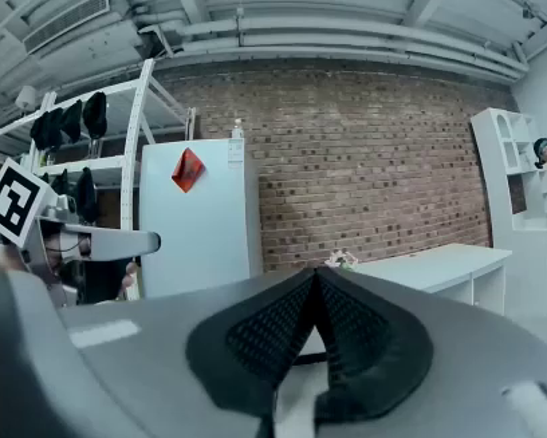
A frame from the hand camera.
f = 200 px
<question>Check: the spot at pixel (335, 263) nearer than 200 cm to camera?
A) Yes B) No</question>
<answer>A) Yes</answer>
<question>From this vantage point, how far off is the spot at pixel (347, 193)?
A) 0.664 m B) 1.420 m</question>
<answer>B) 1.420 m</answer>
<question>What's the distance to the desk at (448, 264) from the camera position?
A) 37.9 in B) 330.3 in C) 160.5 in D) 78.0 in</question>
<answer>A) 37.9 in</answer>
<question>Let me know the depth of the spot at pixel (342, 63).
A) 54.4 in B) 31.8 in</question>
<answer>A) 54.4 in</answer>
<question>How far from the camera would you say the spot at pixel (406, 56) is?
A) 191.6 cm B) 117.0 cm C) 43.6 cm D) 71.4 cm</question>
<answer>B) 117.0 cm</answer>
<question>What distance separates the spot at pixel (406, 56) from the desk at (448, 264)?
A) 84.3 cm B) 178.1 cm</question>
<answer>B) 178.1 cm</answer>
